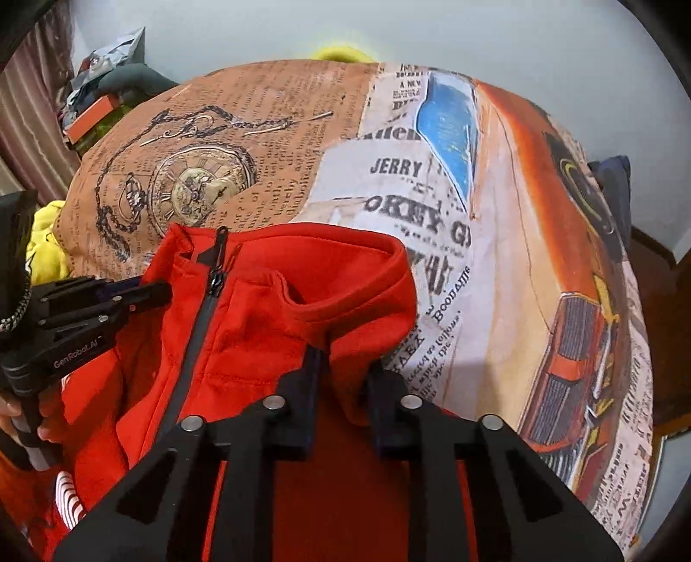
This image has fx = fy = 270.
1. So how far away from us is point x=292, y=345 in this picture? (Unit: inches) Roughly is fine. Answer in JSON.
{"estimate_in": 5}
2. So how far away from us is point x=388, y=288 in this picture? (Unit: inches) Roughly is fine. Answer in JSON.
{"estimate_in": 4}
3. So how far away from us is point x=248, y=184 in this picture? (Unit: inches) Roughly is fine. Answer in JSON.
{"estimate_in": 10}
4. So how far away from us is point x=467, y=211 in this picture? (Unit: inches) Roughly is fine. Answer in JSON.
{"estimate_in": 6}
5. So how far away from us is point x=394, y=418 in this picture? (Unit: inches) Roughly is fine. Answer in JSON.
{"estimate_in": 3}
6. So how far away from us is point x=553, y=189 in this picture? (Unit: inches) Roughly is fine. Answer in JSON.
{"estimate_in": 7}
